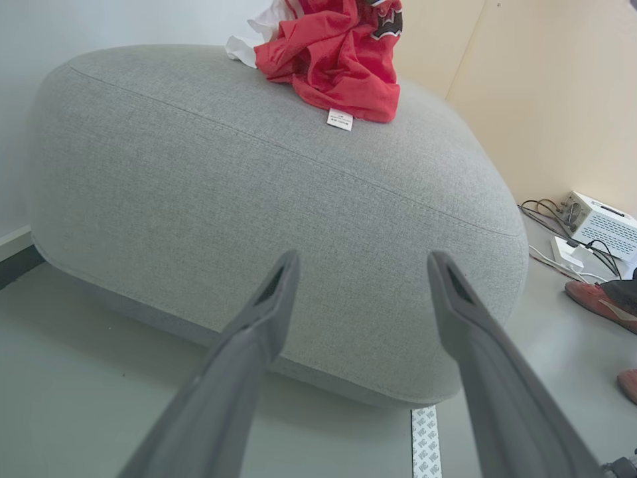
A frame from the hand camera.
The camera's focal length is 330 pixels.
Q1. Tell me the distance from the viewpoint to point <576, 83>. I need it in centimeters. Roughly is fine.
A1. 110 cm

Q2. Give the depth of point <381, 36> relative to the camera. I need it in centimeters. Roughly is fine.
A2. 35 cm

Q3. Between point <186, 354> and the jersey at pixel <338, 60>, what's closest to the camera?
A3. the jersey at pixel <338, 60>

Q4. What distance is point <117, 60> from the camera at? I need it in centimeters. Roughly is fine.
A4. 34 cm

Q5. What is the distance between the camera and point <430, 25>? I need it in centimeters. Roughly is fine.
A5. 114 cm

Q6. What distance is point <568, 291> from the camera at? I need it in centimeters. Roughly is fine.
A6. 84 cm

